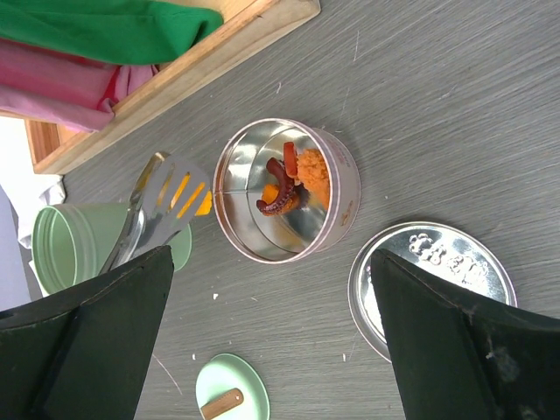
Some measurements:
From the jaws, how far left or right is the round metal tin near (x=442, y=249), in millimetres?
right 147 millimetres
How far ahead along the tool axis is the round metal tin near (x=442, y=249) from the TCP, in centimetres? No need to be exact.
around 8 centimetres
